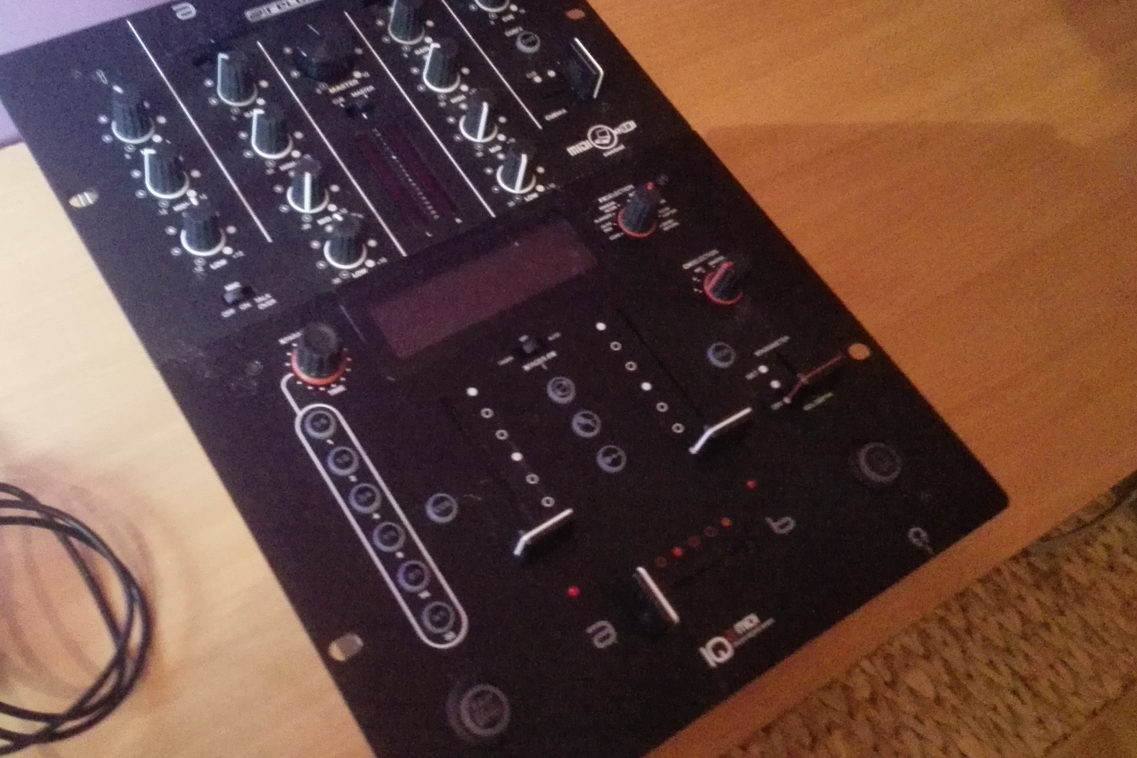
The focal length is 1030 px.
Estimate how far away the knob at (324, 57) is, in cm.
44.7
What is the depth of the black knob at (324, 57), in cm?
44.7
